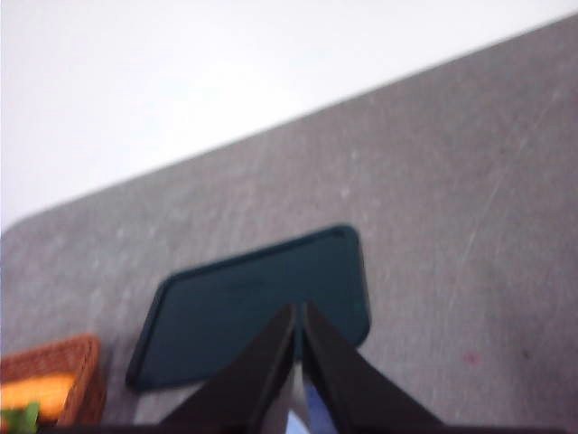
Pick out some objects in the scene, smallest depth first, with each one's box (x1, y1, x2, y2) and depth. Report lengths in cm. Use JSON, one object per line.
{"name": "orange carrot", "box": [0, 373, 74, 420], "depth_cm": 39.7}
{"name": "brown wicker basket", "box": [0, 335, 106, 426], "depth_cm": 42.2}

